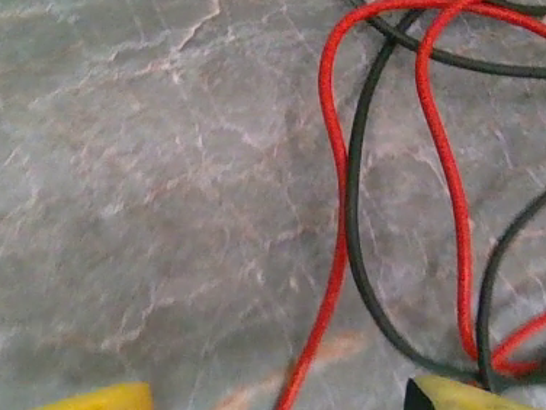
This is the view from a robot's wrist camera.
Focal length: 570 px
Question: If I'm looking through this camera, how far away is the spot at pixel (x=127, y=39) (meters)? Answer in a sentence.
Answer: The camera depth at the spot at pixel (x=127, y=39) is 0.141m.

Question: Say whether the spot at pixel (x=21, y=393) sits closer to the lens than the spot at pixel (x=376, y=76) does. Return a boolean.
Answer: true

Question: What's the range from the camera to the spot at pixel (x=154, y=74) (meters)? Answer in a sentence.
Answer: Looking through the camera, the spot at pixel (x=154, y=74) is about 0.143m away.

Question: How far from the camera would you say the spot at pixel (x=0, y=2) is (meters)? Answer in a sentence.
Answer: The picture puts the spot at pixel (x=0, y=2) at a depth of 0.134m.

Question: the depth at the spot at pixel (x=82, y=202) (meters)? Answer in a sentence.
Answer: The spot at pixel (x=82, y=202) has a depth from the camera of 0.136m.

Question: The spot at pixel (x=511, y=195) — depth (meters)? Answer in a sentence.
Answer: The z-distance from the camera to the spot at pixel (x=511, y=195) is 0.168m.

